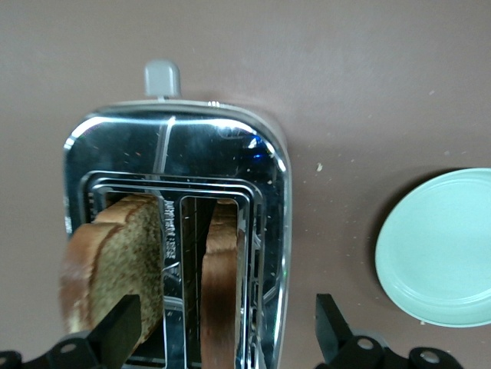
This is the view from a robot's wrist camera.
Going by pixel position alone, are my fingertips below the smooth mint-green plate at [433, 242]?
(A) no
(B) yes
B
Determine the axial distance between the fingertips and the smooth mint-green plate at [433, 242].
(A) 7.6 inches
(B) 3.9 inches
A
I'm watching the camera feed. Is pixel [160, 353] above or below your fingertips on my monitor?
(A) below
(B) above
A
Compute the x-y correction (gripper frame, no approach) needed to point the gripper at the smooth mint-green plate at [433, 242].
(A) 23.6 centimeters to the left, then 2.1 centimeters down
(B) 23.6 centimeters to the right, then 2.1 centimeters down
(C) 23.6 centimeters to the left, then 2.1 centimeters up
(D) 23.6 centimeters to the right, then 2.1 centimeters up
B
